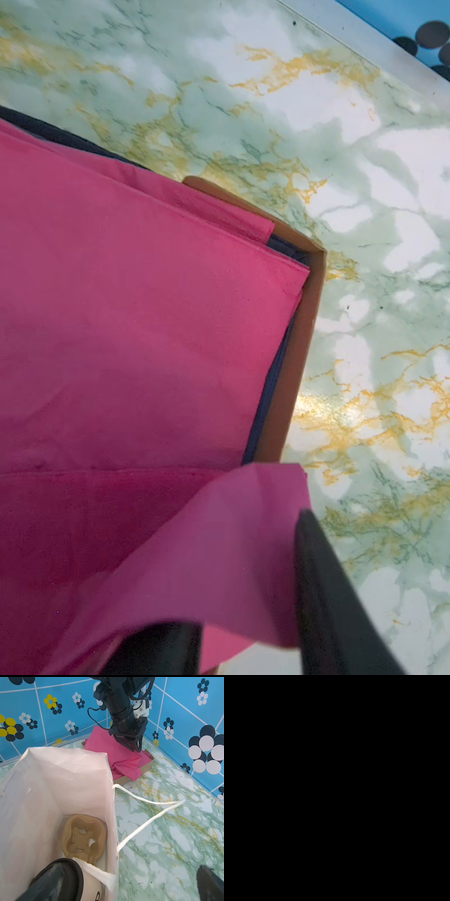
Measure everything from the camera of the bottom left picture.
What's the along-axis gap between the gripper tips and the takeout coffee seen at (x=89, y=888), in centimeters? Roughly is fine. 9 centimeters
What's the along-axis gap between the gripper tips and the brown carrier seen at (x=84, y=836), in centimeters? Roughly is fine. 23 centimeters
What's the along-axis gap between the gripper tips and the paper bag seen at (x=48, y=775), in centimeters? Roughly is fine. 16 centimeters
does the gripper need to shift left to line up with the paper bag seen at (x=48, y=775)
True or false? True
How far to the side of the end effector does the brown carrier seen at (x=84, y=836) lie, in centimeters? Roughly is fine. Left 12 centimeters
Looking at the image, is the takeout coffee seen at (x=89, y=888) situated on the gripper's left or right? Left
